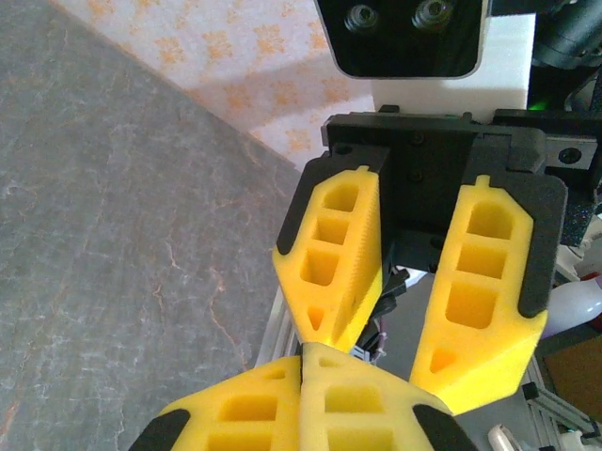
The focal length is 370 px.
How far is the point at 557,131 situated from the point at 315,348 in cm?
10.2

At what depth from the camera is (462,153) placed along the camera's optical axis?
12.0 cm

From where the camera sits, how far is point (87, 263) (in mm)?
397

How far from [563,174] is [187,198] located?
479mm

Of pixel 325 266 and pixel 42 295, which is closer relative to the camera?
pixel 325 266

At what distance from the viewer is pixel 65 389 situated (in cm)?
32.2

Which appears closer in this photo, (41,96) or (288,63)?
(41,96)

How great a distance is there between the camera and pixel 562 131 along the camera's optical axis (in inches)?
4.54

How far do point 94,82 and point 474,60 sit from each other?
24.22 inches

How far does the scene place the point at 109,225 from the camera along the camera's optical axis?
17.26 inches

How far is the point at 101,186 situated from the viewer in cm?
46.3

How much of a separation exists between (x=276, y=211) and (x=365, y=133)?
49.7 cm

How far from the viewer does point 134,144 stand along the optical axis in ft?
1.756

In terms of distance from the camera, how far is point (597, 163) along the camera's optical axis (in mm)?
114

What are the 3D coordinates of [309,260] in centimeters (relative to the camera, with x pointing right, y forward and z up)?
(0.4, 11.1, -1.0)

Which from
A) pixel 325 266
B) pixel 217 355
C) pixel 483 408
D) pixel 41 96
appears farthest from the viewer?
pixel 483 408

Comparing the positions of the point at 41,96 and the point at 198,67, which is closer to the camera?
the point at 41,96

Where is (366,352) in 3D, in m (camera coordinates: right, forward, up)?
(0.103, 0.543, -0.186)

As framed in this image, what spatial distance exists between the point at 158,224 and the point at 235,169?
0.193 metres

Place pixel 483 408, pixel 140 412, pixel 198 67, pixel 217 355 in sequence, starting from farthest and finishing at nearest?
pixel 198 67 → pixel 483 408 → pixel 217 355 → pixel 140 412

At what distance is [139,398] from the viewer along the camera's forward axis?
1.145 feet

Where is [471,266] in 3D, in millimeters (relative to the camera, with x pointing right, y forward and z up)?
(47, 98, -11)

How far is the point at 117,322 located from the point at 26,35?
0.471m
